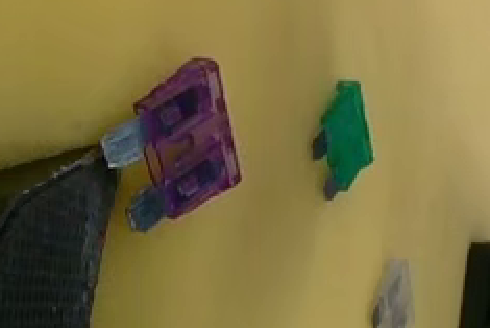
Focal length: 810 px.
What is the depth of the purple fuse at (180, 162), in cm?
9.9
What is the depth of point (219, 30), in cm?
11.9
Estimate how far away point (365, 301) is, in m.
0.175
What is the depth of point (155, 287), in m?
0.103
